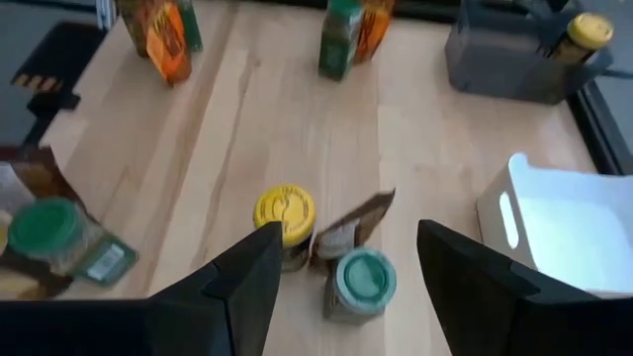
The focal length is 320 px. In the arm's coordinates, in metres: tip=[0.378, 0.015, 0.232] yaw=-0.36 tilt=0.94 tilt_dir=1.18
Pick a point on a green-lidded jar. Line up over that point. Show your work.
Green-lidded jar: at (365, 280)
Spot straight below the gripper: (318, 333)
Offset right in the picture ≈ 0.029 m
Offset up in the picture ≈ 0.022 m
Picture right, in the arm's axes = (cos(yaw), sin(yaw)) = (cos(-0.36), sin(-0.36)) = (0.936, -0.352)
Picture up, in the arm's axes = (-sin(yaw), cos(yaw)) = (0.352, 0.936)
Move = offset right · picture right + offset up · picture up = 0.029 · (0.936, -0.352) + 0.022 · (0.352, 0.936) = (0.035, 0.010) m
New position = tip + move = (0.378, 0.015) + (0.035, 0.010) = (0.413, 0.025) m
Length of the move = √(0.035² + 0.010²) = 0.036 m
Lined up before the move (within 0.02 m)? 0.036 ≥ 0.02, so no
